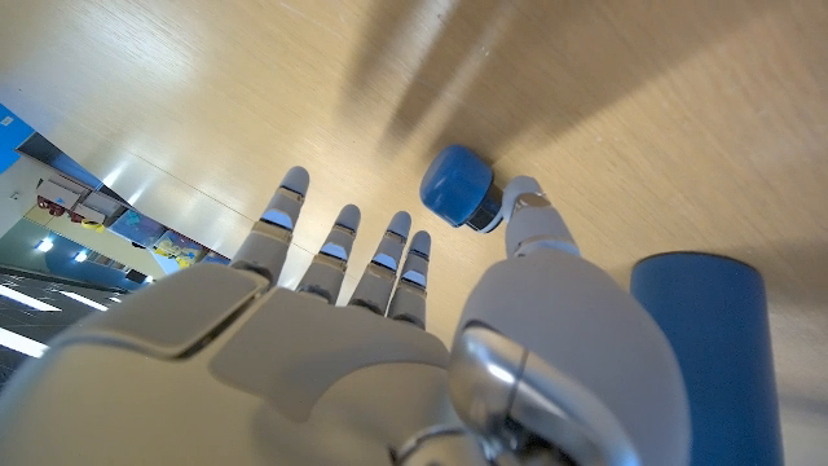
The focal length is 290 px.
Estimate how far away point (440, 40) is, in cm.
14.9
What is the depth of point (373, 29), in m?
0.16
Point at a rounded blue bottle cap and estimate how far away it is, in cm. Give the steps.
Position in the image: (458, 176)
Edges: (431, 165), (480, 202)
Apparent size = sqrt((480 - 431)^2 + (202 - 165)^2) = 61 px
Real size: about 3.9 cm
Distance from the camera = focal length * real size / apparent size = 290 * 3.9 / 61 = 18.5 cm
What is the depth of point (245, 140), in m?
0.33
